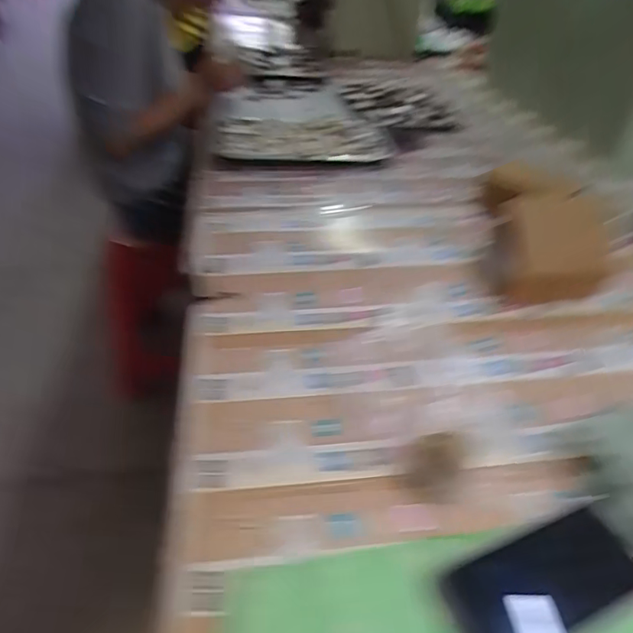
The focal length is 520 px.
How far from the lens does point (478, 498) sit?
0.429 m

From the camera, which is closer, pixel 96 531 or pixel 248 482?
pixel 248 482

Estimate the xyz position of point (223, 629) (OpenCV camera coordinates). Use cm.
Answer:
(-6.2, 21.0, 35.0)

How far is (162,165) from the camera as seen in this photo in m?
1.081

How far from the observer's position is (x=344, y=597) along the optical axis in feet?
1.201

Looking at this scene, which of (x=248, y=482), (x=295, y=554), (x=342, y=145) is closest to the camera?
(x=295, y=554)

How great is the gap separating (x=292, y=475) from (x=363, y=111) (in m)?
0.895

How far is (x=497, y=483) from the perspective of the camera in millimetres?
443

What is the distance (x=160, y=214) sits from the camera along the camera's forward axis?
3.730 ft

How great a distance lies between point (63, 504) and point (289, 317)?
0.970 meters

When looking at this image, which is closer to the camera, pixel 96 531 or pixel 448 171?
pixel 448 171

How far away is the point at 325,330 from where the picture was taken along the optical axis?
0.598 metres

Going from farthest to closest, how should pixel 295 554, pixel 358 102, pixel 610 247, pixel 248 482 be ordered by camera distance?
1. pixel 358 102
2. pixel 610 247
3. pixel 248 482
4. pixel 295 554

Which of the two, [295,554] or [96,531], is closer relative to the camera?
[295,554]

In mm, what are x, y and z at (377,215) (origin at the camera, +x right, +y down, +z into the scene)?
(94, -155, 807)

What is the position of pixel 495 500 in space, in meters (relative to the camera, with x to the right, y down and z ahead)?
(0.147, 0.151, 0.430)

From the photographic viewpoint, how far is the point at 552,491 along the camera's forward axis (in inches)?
17.25

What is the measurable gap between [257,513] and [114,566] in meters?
0.982

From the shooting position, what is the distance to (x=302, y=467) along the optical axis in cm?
45.3

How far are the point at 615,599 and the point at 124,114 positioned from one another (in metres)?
0.987

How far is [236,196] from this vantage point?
2.654 feet

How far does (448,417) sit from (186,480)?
9.52 inches

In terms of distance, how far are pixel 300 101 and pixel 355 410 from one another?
98.3 centimetres
